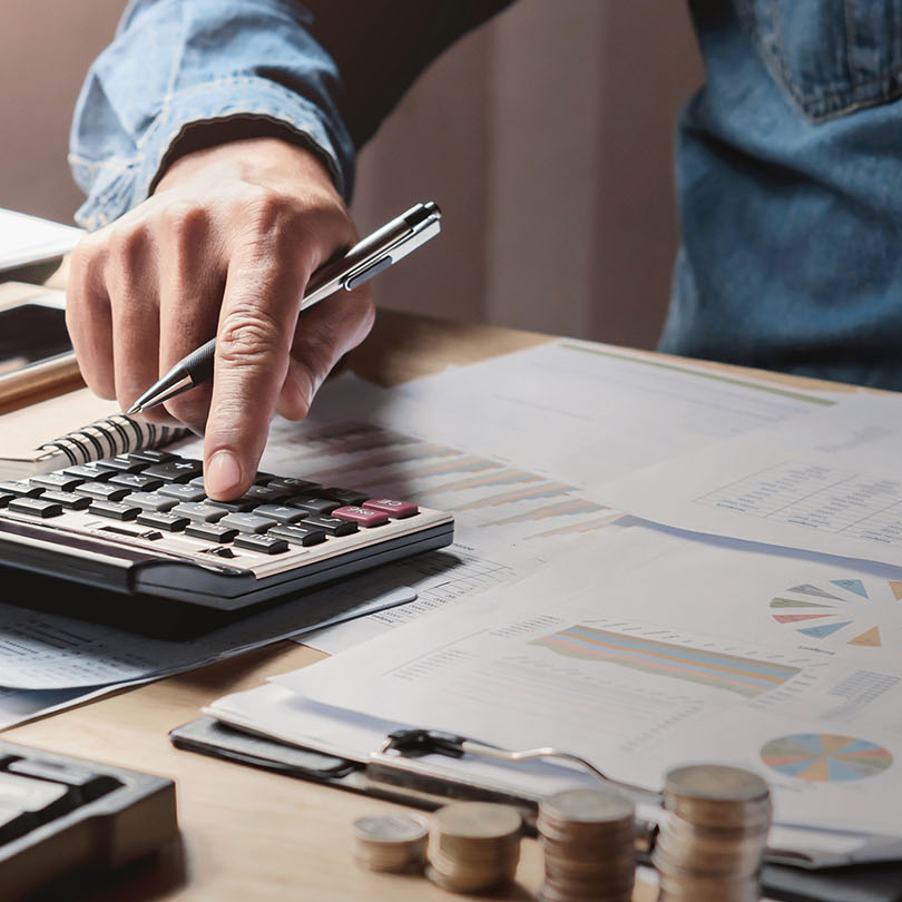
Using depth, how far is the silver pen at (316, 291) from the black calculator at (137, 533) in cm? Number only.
16.4
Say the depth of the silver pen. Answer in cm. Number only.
81.9
